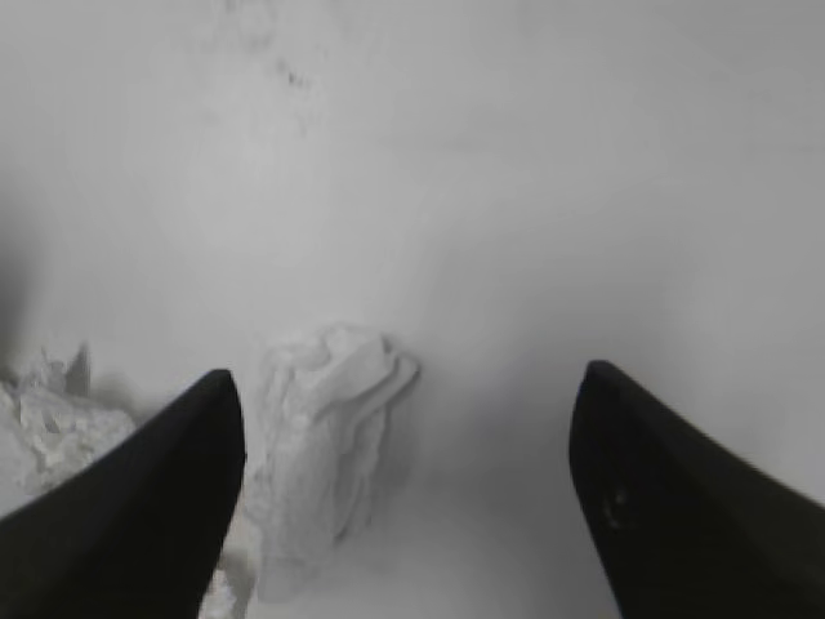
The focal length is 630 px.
How far in front of the end effector tip, along its axis, is the smaller wad near (324, 451)? Reply in plain English.
Approx. 4.8 centimetres.
Alignment to the smaller wad near (324, 451), two components please: lateral and vertical. Reply in plain English.
Move the gripper 2.4 centimetres to the left and 4.6 centimetres down.
